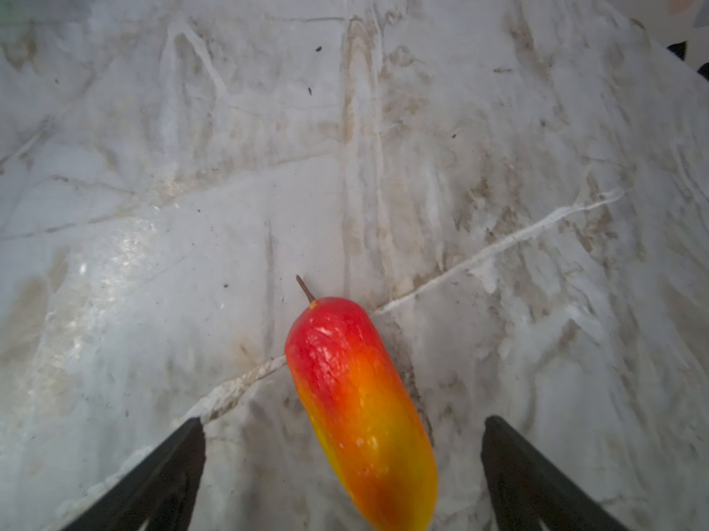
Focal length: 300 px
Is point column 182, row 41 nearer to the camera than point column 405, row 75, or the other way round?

Point column 182, row 41

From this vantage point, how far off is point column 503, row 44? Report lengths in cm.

20.6 cm

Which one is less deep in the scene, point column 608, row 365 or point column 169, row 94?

Point column 169, row 94

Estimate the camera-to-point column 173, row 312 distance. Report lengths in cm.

12.2 cm

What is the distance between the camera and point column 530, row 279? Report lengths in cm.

17.9 cm

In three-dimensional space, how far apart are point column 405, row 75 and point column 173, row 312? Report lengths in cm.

17.2 cm

